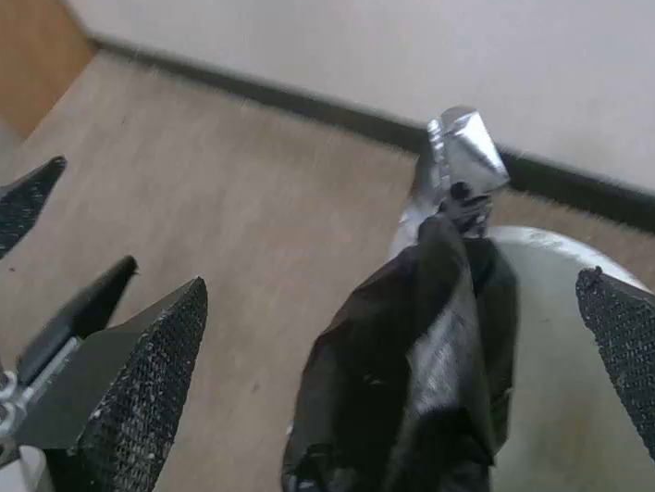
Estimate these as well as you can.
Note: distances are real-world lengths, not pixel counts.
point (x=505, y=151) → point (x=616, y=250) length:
7.1 in.
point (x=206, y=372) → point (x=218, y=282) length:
5.2 in.
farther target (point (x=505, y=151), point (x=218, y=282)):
Point (x=218, y=282).
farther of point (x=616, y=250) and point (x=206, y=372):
Point (x=206, y=372).
